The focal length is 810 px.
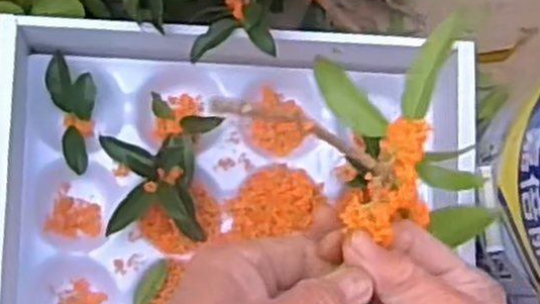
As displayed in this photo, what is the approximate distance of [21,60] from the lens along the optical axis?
2.521 ft

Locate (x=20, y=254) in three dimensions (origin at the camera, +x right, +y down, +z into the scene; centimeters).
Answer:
(-24.1, 9.8, 76.7)

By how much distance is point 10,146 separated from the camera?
737 mm

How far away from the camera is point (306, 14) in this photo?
0.882 metres

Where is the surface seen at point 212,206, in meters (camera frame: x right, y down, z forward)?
(-0.059, 0.056, 0.821)

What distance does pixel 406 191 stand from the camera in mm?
364

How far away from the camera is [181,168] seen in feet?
2.625

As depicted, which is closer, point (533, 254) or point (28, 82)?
point (533, 254)

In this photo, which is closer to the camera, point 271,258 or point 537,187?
point 271,258

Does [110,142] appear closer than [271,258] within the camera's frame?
No

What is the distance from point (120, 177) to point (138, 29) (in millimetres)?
151

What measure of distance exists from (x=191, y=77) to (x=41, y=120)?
0.523 feet

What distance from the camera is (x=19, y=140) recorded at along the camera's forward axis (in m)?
0.773

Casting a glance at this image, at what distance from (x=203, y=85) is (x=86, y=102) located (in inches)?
4.85

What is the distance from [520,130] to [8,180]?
0.456m

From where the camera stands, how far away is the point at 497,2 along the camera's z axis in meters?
0.977

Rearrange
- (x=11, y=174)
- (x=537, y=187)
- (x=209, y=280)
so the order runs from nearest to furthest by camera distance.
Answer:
(x=209, y=280) < (x=537, y=187) < (x=11, y=174)

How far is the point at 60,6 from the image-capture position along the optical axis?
78.5 centimetres

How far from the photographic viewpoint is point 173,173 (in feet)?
2.589

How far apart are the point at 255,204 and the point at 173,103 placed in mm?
140

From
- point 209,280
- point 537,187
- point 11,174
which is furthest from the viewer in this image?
point 11,174

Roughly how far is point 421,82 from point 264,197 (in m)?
0.418

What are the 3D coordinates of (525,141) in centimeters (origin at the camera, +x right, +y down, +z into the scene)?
(20.8, -0.7, 67.6)
